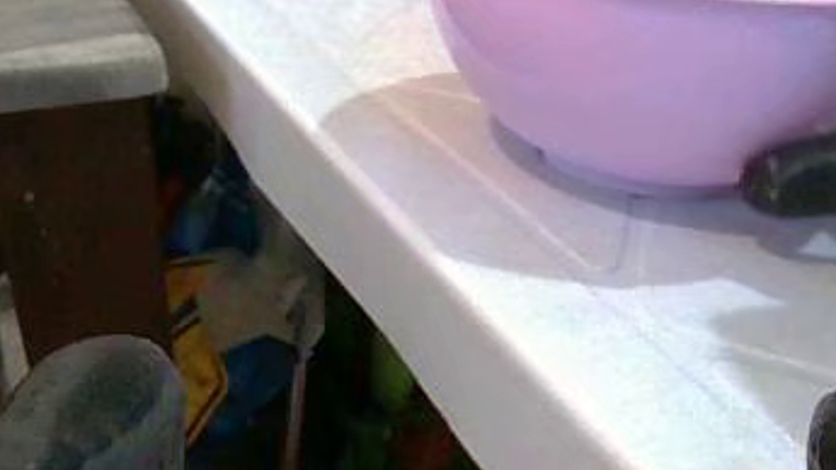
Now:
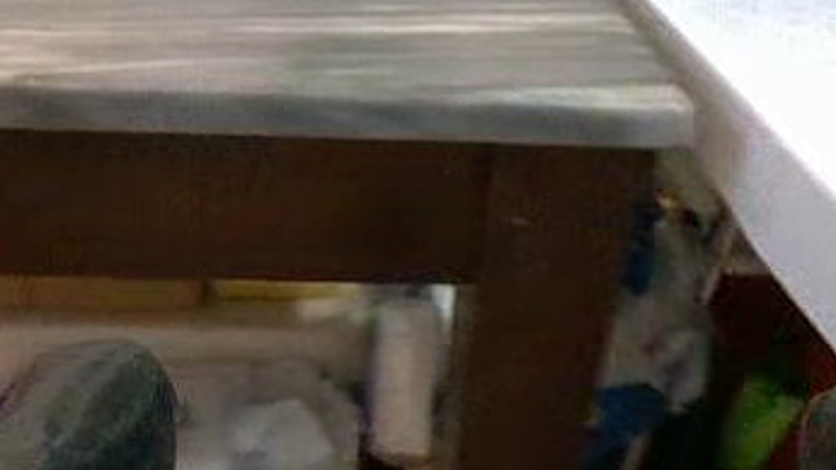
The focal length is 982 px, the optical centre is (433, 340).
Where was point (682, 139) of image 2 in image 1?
[158, 84]
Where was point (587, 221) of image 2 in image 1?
[99, 183]
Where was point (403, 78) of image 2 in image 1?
out of view
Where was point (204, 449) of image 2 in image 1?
out of view
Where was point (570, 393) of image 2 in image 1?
hidden
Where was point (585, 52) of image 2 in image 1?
[54, 12]
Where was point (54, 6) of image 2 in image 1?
out of view
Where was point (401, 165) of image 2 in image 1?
out of view
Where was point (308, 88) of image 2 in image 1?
out of view
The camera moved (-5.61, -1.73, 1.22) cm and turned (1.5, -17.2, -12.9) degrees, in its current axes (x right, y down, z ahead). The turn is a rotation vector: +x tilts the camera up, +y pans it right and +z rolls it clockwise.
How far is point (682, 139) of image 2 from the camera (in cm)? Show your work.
Same point in image 1: (158, 84)
Lens distortion: small
With the camera's turn undone = (158, 84) rotated by (-1.5, 17.2, 12.9) degrees = (516, 98)
Disparity in x = 516 − 682 = -166 px
Pixels from centre = 516 − 433 = 83 px
Depth = (focal length × move right − pixels from centre × move ahead) / disparity = (982 × (-5.61) − 83 × 1.22) / (-166) = (-5509.02 − 101.26) / (-166) = -5610.28 / (-166) = 33.8 cm
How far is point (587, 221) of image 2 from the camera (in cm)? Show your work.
Same point in image 1: (99, 183)
Lens distortion: small
With the camera's turn undone = (99, 183) rotated by (-1.5, 17.2, 12.9) degrees = (442, 181)
Disparity in x = 442 − 587 = -145 px
Pixels from centre = 442 − 433 = 9 px
Depth = (focal length × move right − pixels from centre × move ahead) / disparity = (982 × (-5.61) − 9 × 1.22) / (-145) = (-5509.02 − 10.98) / (-145) = -5520 / (-145) = 38.1 cm
